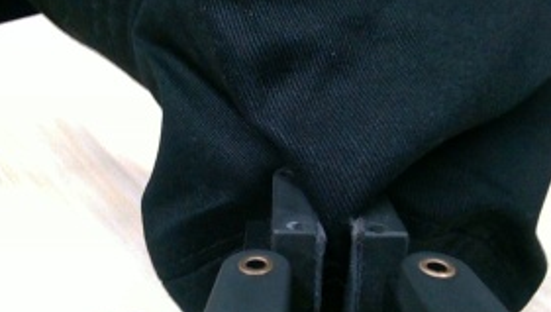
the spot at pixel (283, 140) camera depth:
8.4 cm
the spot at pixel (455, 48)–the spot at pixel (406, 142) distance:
2.2 cm
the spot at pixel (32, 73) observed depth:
45.2 cm
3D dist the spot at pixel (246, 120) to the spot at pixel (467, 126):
4.5 cm
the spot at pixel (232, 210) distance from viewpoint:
9.4 cm
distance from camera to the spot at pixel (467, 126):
8.7 cm
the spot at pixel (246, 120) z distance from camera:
8.9 cm
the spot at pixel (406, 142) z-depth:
8.1 cm
